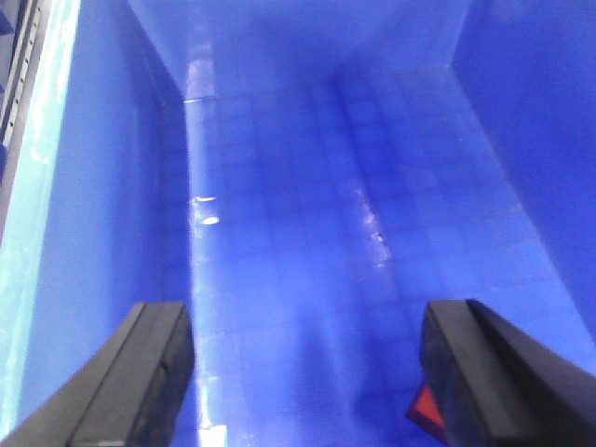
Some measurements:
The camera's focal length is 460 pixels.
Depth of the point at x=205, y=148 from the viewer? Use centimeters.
The depth is 45.4 cm.
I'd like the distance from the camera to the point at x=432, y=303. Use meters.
Its depth is about 0.106 m.
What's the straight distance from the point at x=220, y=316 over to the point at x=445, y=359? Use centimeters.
Estimated: 28.2 cm.
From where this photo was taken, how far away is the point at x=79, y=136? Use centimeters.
I'd say 26.1 cm.
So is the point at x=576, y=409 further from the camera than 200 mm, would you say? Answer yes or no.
No
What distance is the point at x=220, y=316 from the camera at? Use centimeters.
35.6 cm.
